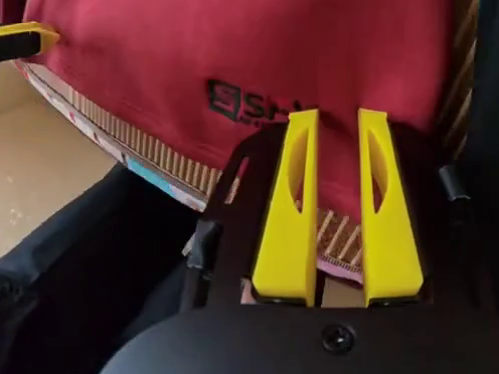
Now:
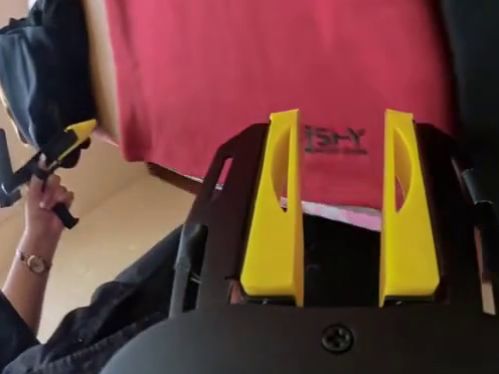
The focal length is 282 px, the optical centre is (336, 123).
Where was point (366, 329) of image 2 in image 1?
on the gripper
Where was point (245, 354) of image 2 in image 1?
on the gripper
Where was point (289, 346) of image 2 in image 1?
on the gripper
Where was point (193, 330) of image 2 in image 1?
on the gripper
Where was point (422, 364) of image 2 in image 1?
on the gripper
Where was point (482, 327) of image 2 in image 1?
on the gripper
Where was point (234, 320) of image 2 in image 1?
on the gripper
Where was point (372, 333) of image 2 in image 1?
on the gripper
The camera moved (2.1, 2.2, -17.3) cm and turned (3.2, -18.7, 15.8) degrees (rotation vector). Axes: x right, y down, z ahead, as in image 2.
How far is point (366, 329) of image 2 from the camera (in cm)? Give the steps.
Match in image 1: it moves with the camera, so can't triangulate
Estimated depth ≈ 4.6 cm
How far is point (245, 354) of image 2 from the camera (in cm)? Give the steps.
Match in image 1: it moves with the camera, so can't triangulate
Estimated depth ≈ 4.1 cm
